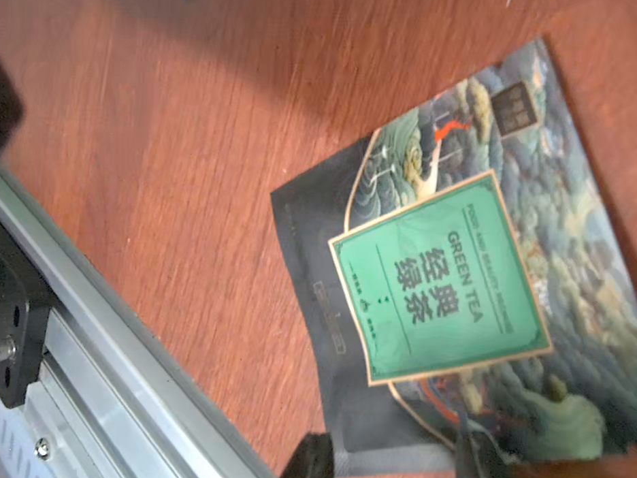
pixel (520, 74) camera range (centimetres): 8.3
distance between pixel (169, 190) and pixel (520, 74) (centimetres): 13.1
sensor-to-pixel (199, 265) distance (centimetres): 16.7
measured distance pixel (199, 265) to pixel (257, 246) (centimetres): 3.2
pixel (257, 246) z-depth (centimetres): 14.5
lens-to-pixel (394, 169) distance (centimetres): 10.5
